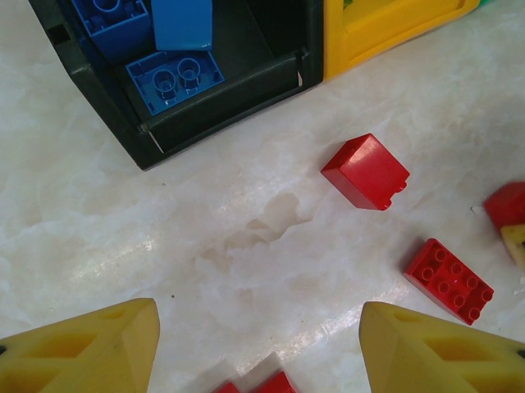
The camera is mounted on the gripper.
Check the wrist cam and decide if the hand goes up or down to aim at the black bin near 221,115.
A) down
B) up
Answer: B
How much lateral travel brings the tool tip in line with the black bin near 221,115?
A) 0.8 inches to the left
B) 0.8 inches to the right
Answer: A
Is the blue bricks near 173,78 on the gripper's right or left side?
A) right
B) left
Answer: B
